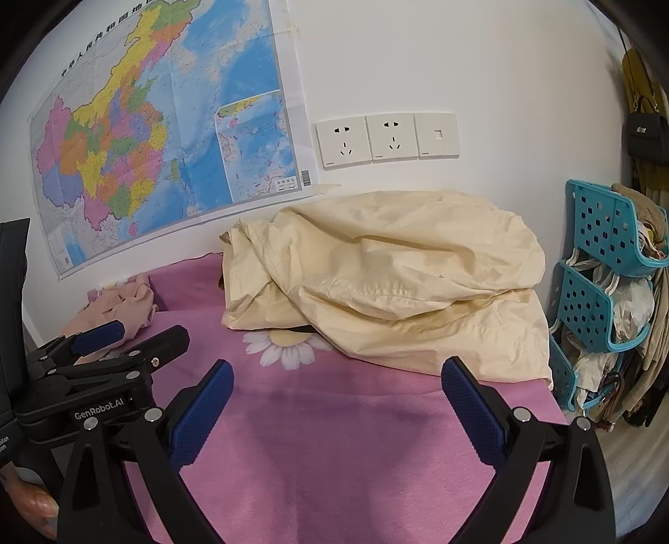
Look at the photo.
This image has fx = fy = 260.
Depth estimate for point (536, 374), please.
Roughly 22.3 cm
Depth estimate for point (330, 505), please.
Roughly 16.0 cm
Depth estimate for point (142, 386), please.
Roughly 9.3 cm
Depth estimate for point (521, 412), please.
Roughly 6.1 cm
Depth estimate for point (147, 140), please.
Roughly 35.3 cm
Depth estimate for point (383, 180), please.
Roughly 43.2 cm
